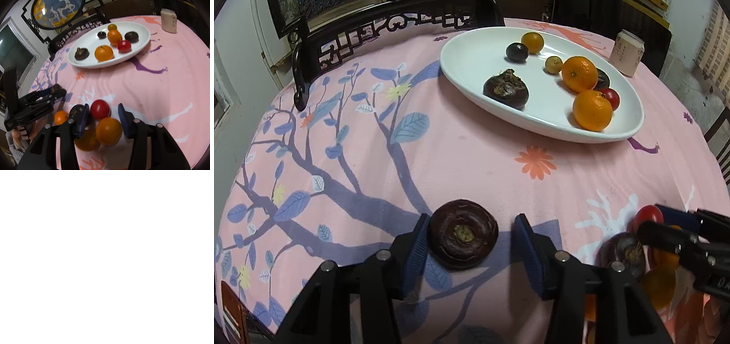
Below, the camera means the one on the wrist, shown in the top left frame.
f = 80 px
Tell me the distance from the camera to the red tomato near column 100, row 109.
Somewhere near 110mm.
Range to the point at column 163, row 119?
About 87mm from the camera.
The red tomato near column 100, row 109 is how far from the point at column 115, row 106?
About 31mm apart.
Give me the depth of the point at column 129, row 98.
Looks like 126mm.
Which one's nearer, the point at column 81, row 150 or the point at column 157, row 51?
I'd say the point at column 81, row 150.
